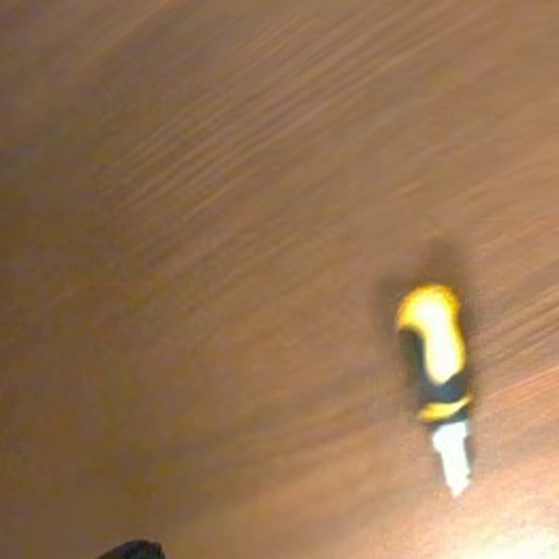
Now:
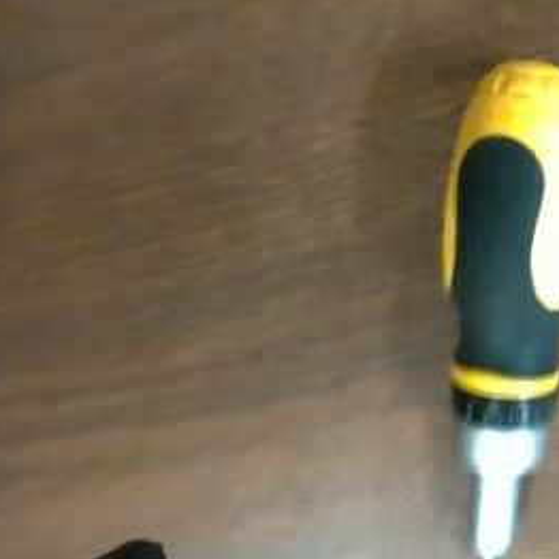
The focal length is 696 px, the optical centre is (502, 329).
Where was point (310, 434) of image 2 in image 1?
[382, 441]
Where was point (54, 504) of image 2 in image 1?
[286, 488]
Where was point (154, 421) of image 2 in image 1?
[320, 445]
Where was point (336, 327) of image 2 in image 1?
[383, 394]
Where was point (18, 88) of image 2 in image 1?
[247, 319]
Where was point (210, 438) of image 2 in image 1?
[343, 449]
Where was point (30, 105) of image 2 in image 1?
[253, 325]
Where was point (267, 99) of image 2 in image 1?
[339, 307]
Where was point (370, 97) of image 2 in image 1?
[377, 300]
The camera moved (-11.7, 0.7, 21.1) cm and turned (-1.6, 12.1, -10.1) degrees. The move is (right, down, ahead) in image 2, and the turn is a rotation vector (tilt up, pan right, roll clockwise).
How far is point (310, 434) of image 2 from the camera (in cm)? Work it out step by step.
Same point in image 1: (382, 441)
Lens distortion: small
Corrected for the turn = (382, 441) rotated by (1.6, -12.1, 10.1) degrees = (206, 390)
Shift in x = 206 - 310 = -104 px
Pixels from centre = 206 - 502 = -296 px
Depth = (focal length * move right - pixels from centre * move ahead) / shift = (696 * (-11.7) - (-296) * 21.1) / (-104) = (-8143.2 - (-6245.6)) / (-104) = -1897.6 / (-104) = 18.2 cm
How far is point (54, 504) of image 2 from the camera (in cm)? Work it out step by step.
Same point in image 1: (286, 488)
Lens distortion: too large to triangulate
Depth by eye ≈ 19.1 cm
